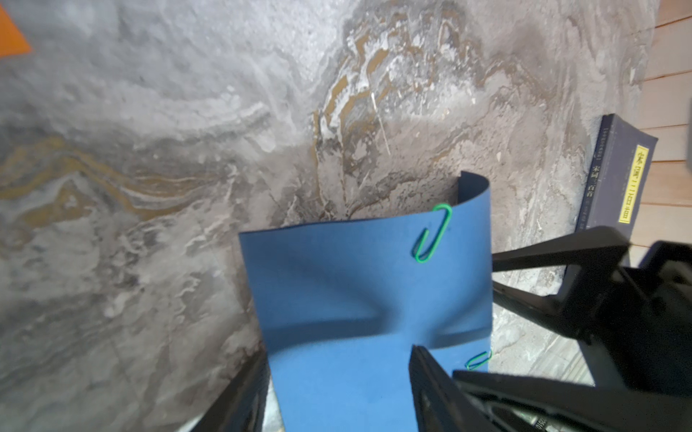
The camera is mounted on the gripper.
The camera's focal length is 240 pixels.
Along the camera's viewing axis, the spot at [169, 27] is 2.6 inches out.
Along the camera's viewing axis, the spot at [403, 323] is 4.9 inches out.
Along the camera's viewing axis, the spot at [57, 346] is 2.5 inches out.
Along the camera's viewing axis, the spot at [283, 293] is 3.7 inches out.
